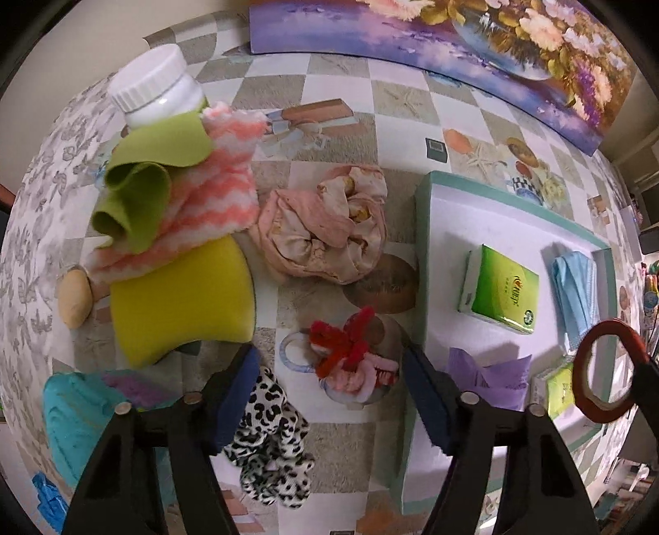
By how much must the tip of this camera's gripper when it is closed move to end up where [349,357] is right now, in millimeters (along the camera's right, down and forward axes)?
(12, 7, 4)

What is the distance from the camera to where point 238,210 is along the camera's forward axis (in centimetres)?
12.7

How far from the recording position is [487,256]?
14.3cm

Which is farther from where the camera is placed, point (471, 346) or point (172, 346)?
point (471, 346)

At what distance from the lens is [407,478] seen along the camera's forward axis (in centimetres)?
13.9

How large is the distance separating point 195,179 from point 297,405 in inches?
5.61

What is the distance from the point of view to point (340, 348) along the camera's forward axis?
138mm

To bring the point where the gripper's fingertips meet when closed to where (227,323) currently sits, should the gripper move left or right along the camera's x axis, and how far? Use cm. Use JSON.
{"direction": "left", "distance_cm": 5.4}

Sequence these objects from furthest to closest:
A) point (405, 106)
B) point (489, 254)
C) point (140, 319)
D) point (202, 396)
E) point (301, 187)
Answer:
point (405, 106) → point (301, 187) → point (489, 254) → point (140, 319) → point (202, 396)

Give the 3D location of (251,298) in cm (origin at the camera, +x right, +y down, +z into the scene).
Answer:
(-4.4, 0.9, 14.0)

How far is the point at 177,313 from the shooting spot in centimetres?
12.2

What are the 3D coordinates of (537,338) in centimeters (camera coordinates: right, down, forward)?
(18.3, 4.8, 16.1)

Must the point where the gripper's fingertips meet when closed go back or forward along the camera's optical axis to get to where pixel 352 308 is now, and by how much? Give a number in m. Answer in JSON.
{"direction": "forward", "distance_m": 0.029}

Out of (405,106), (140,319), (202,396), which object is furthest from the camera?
(405,106)

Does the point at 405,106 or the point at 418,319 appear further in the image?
the point at 405,106

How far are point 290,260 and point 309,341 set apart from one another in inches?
1.98

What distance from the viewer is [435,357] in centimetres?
15.4

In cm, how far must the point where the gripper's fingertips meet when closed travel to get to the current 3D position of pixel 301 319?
3.3

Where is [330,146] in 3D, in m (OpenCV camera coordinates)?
(0.001, -0.108, 0.179)

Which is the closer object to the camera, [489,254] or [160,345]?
[160,345]

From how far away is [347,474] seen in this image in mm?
140

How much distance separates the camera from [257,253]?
16.1cm

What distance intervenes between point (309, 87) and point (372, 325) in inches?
8.87

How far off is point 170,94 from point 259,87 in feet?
0.435

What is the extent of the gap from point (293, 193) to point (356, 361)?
10.1 centimetres

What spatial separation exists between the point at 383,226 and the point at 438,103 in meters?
0.187

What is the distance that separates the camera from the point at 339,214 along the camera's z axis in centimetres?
13.9
